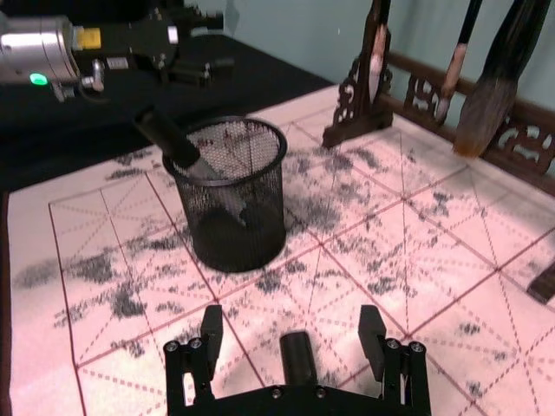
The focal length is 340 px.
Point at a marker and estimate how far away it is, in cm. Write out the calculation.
Position in the image: (297, 357)
Opposite edges: (282, 361), (312, 356)
Span in pixels = √((312 - 282)² + (361 - 356)²) = 30 px
True span ≈ 1.9 cm
Depth = focal length · true span / span in pixels = 340 · 1.9 / 30 = 21.5 cm
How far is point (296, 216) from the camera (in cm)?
32.4
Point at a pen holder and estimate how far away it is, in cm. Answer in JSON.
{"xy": [235, 217], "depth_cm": 24.2}
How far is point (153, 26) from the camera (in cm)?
33.4
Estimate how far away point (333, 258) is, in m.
0.284
